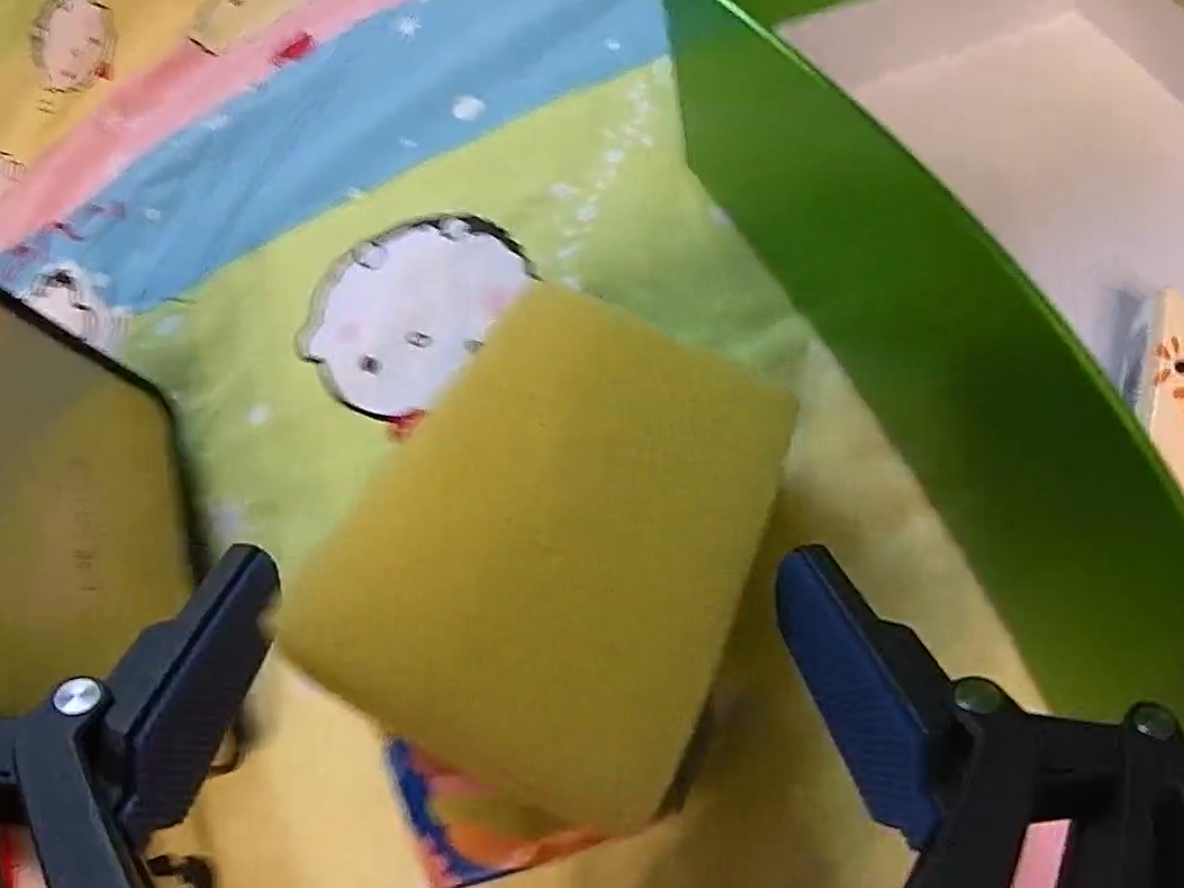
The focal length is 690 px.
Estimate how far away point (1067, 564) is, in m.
0.085
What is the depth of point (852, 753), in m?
0.077
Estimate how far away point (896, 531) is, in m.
0.132
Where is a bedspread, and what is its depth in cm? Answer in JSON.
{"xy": [287, 61], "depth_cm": 29.0}
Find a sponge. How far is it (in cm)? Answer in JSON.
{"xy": [524, 594], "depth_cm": 10.0}
